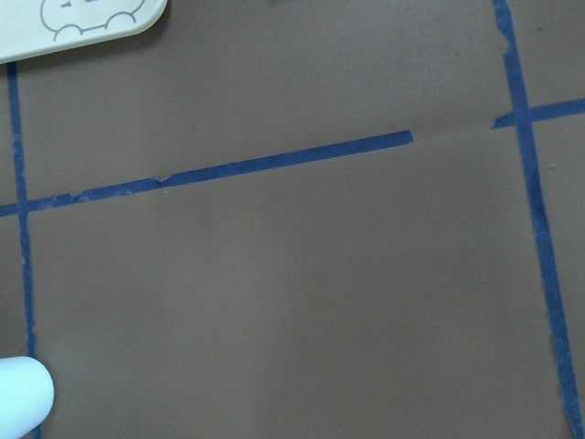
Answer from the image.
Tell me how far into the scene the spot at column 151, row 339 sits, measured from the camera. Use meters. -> 0.329 meters
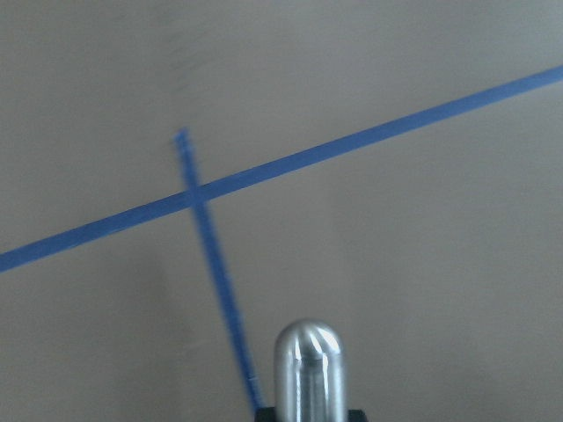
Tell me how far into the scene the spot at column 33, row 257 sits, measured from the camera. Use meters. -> 0.229 meters
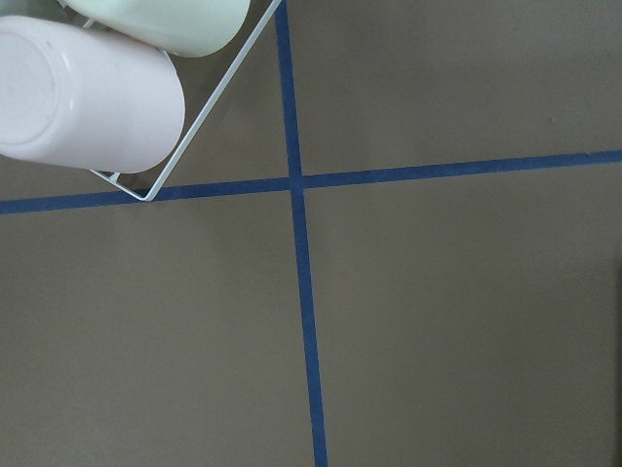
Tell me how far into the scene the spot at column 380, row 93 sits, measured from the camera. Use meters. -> 0.334 meters
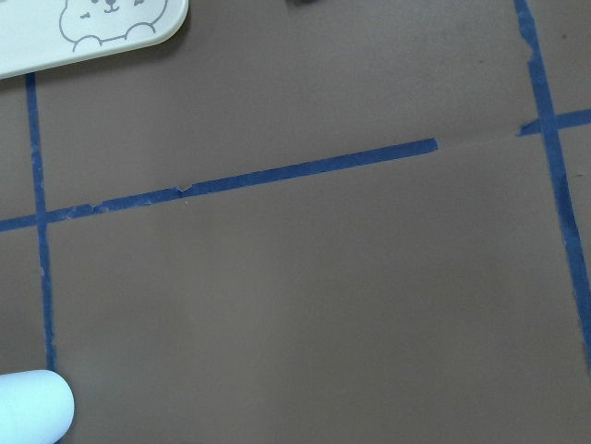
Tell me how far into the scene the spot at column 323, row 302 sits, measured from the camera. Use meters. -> 0.307 meters
